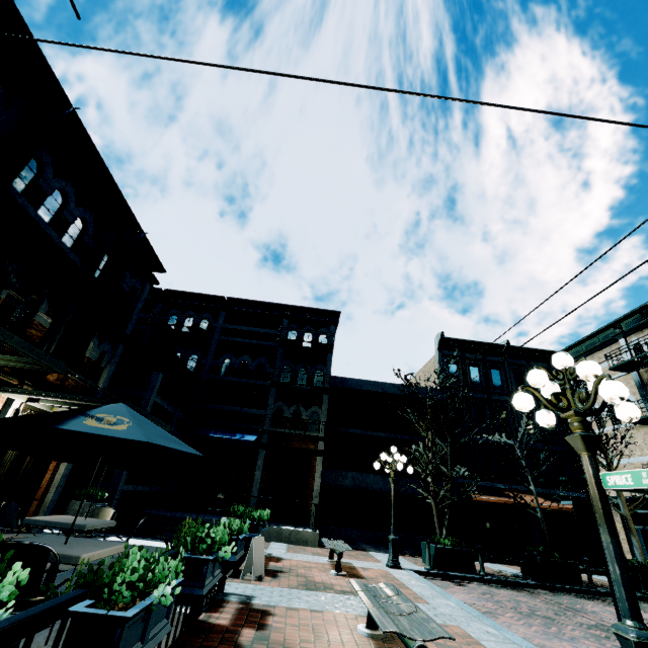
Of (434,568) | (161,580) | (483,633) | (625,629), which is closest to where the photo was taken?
(161,580)

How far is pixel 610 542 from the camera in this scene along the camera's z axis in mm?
3344

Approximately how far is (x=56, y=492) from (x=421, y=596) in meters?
10.6

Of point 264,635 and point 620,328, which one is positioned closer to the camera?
point 264,635

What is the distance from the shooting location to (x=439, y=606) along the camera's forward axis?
6547mm

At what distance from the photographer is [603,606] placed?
29.7 feet

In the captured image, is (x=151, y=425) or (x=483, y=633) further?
(x=483, y=633)

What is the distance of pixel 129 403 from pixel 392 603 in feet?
21.9

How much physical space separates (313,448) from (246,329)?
8.14 metres

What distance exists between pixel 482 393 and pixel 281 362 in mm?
14491

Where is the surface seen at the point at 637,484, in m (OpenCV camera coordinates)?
(3.12, 1.60, 3.22)

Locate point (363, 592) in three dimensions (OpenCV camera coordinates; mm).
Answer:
(550, 3698, 4457)

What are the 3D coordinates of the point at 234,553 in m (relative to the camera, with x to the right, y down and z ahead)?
(-1.38, 3.52, 4.97)

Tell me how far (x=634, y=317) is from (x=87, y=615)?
919 inches

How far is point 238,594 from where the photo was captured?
5.82m

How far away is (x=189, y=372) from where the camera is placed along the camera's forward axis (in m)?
15.9

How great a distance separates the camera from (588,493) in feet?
13.2

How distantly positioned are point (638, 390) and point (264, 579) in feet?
63.5

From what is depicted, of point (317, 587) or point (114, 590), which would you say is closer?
point (114, 590)

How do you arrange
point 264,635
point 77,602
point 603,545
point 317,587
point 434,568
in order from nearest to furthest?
point 77,602
point 603,545
point 264,635
point 317,587
point 434,568

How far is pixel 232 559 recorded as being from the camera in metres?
4.91

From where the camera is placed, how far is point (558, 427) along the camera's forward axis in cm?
2244

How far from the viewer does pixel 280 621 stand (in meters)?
4.91
